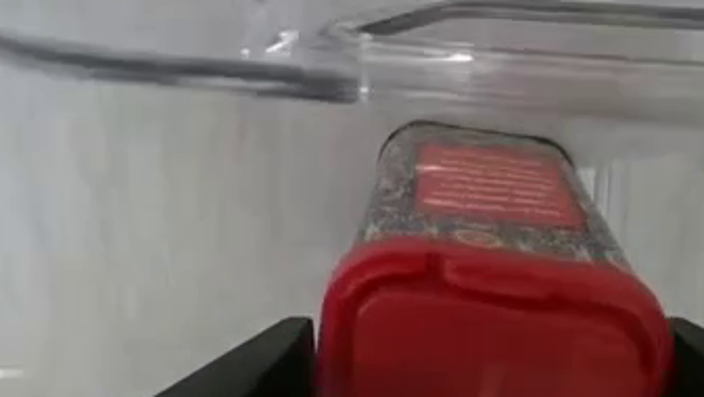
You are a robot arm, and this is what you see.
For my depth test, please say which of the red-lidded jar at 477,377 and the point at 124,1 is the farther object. the point at 124,1
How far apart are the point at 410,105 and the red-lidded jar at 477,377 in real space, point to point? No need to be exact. approx. 9 centimetres
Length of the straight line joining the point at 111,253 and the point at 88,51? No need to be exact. approx. 5 centimetres
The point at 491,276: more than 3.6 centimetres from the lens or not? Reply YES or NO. YES
